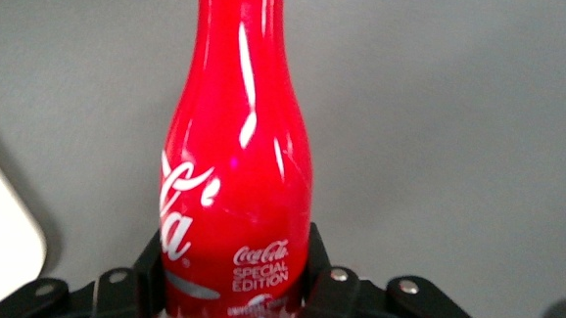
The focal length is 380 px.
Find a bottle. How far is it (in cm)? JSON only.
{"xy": [236, 194], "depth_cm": 10.3}
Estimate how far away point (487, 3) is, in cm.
30.6
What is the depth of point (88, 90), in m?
0.279
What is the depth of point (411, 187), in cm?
31.7
